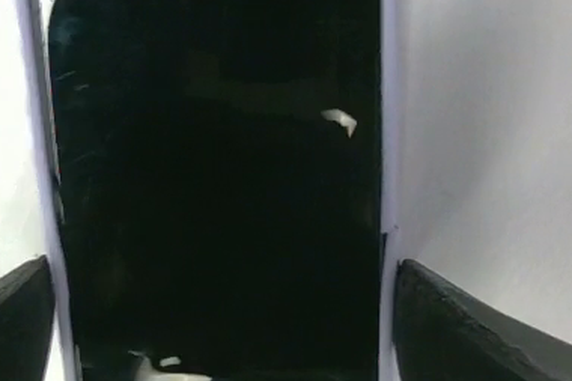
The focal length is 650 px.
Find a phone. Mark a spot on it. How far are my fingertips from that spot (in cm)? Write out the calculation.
Where the fingertips would meet: pixel (220, 272), depth ≈ 15.0 cm
Phone: pixel (209, 54), depth ≈ 12.5 cm
Forward = object depth − fingertip depth = 12.5 − 15.0 = -2.5 cm
Right of the fingertips ≈ -0.2 cm
Down from the fingertips ≈ -4.5 cm
Distance = √(forward² + right² + down²) = √((-2.5)² + (-0.2)² + (-4.5)²) = 5.2 cm
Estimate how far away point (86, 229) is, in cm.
13.4
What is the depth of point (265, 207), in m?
0.132
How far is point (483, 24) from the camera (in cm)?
13.7
